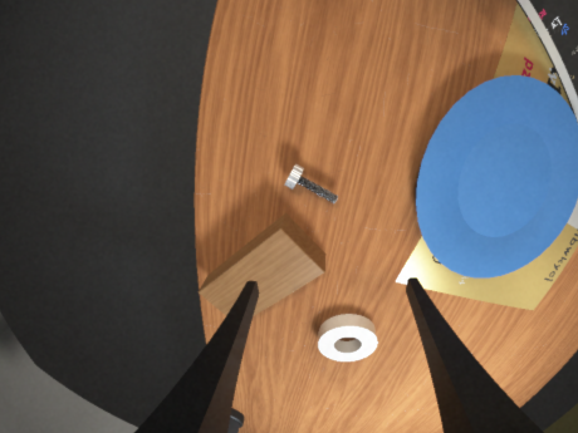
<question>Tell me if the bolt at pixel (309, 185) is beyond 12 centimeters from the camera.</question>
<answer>yes</answer>
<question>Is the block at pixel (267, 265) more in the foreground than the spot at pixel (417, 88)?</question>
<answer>no</answer>
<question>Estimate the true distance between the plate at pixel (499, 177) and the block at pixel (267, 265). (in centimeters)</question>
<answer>about 22.4 centimeters</answer>
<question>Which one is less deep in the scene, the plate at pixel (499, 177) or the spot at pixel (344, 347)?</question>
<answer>the plate at pixel (499, 177)</answer>
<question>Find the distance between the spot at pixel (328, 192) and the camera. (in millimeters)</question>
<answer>about 221 millimeters</answer>
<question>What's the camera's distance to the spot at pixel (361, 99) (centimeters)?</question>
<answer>about 19.5 centimeters</answer>
